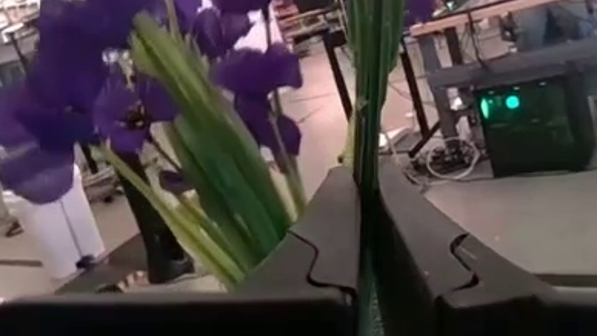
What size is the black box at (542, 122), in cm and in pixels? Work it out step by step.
True size: about 50.1 cm
Endpoints: (484, 132), (590, 114)
Apparent size = sqrt((590 - 484)^2 + (132 - 114)^2) = 108 px
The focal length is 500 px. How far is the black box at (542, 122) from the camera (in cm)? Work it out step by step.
Depth = focal length * true size / apparent size = 500 * 50.1 / 108 = 231.9 cm
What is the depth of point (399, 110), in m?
3.366
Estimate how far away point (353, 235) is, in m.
0.073
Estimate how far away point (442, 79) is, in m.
2.605
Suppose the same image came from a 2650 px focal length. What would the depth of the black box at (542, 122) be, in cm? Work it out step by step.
Depth = focal length * true size / apparent size = 2650 * 50.1 / 108 = 1229.3 cm
